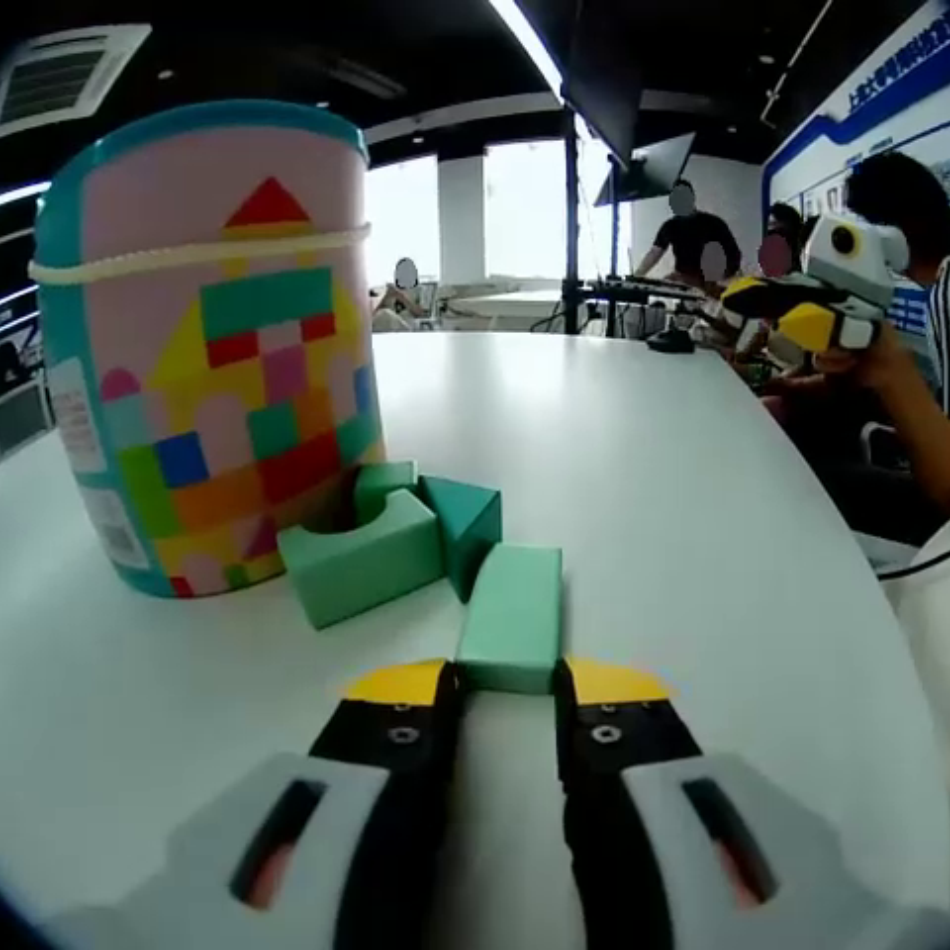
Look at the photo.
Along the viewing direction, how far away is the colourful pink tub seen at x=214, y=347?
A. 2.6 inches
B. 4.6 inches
B. 4.6 inches
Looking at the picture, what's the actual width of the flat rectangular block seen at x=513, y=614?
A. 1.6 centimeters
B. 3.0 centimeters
B. 3.0 centimeters
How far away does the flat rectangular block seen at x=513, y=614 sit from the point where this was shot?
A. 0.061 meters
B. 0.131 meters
B. 0.131 meters
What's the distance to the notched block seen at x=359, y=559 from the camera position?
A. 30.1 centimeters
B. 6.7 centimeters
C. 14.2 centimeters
C. 14.2 centimeters
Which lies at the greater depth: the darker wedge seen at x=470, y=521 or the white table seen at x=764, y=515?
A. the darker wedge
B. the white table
B. the white table
